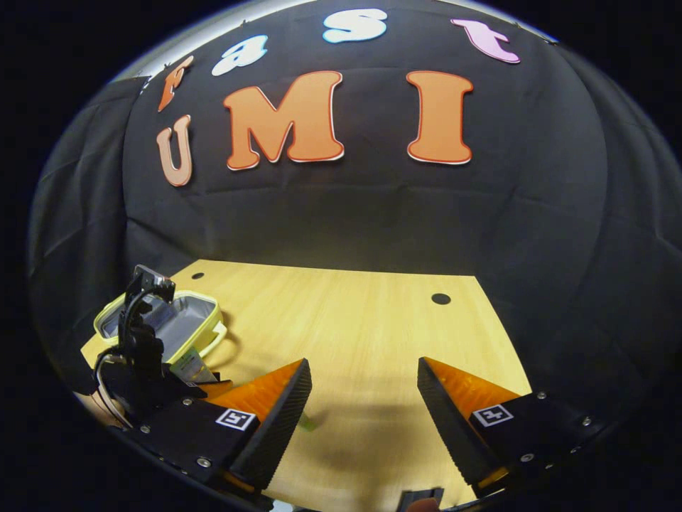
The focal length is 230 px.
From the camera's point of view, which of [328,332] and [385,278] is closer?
[328,332]

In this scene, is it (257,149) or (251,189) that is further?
(251,189)

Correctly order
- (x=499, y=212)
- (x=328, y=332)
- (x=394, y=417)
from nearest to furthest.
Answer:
1. (x=394, y=417)
2. (x=328, y=332)
3. (x=499, y=212)

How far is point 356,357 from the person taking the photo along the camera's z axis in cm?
39.5

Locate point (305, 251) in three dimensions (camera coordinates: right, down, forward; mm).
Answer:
(-116, -17, 736)

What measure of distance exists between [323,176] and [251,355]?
20.52 inches

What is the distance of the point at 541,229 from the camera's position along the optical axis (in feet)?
1.631

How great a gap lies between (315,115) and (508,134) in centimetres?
50.9

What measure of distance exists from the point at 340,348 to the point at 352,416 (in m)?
0.168

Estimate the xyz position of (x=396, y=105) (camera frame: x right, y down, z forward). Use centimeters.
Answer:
(12.7, -42.1, 43.7)

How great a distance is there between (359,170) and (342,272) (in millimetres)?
356

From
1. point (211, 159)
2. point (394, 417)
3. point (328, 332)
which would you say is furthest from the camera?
point (211, 159)

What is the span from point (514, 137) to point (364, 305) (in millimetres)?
657

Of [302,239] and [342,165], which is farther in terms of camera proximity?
[302,239]

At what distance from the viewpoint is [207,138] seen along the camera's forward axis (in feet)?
1.846

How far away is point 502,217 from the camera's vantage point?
1.728ft

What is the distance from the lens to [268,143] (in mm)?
547

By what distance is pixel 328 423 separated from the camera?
0.850 ft

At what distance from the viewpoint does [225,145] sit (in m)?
0.570

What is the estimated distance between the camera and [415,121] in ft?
1.485

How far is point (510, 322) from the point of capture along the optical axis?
64.6 cm

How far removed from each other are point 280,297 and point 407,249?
0.396m

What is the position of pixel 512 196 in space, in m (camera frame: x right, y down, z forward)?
(0.470, -0.194, 0.486)
